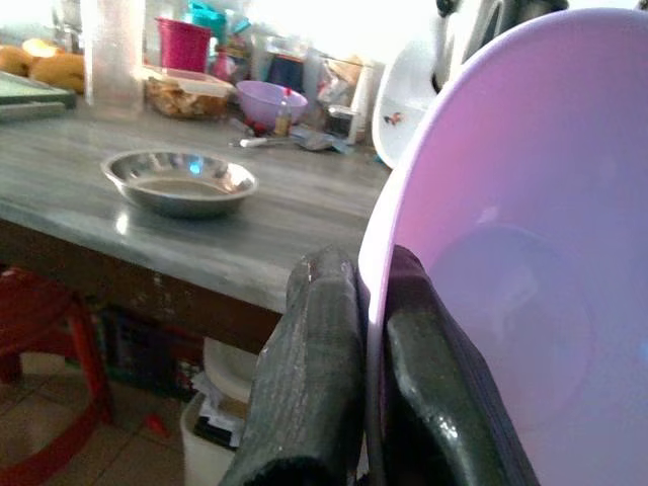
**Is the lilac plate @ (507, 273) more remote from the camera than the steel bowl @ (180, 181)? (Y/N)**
N

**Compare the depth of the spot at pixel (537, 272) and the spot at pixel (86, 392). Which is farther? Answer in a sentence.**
I'd go with the spot at pixel (86, 392).

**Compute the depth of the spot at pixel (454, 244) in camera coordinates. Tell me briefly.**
13.1 centimeters.

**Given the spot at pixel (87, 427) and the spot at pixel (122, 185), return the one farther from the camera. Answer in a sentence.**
The spot at pixel (87, 427), it's more distant.

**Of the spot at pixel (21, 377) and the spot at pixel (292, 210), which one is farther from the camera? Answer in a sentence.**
The spot at pixel (21, 377) lies farther out.

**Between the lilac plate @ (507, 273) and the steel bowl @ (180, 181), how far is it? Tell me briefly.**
Somewhere around 35.8 centimeters.

